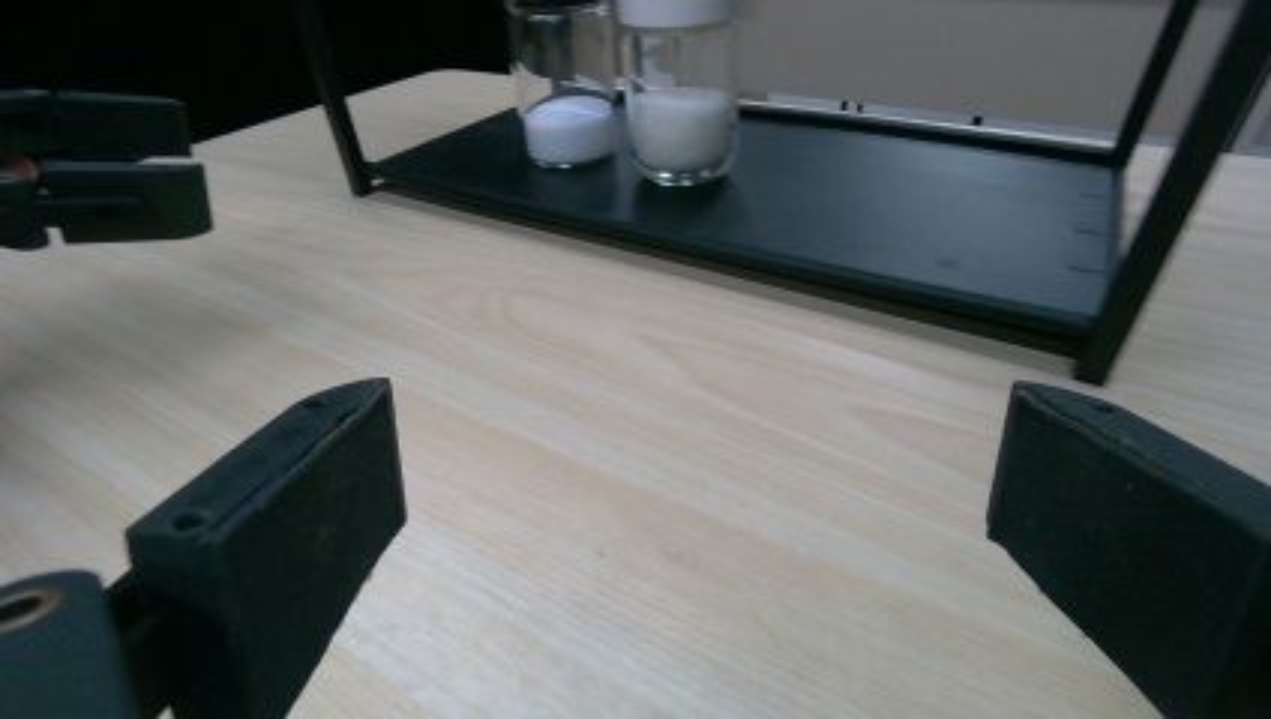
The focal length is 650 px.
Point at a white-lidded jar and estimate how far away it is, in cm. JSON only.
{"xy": [675, 34], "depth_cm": 30.3}
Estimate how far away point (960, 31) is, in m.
1.409
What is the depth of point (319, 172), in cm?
43.4
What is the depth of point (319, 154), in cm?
46.4
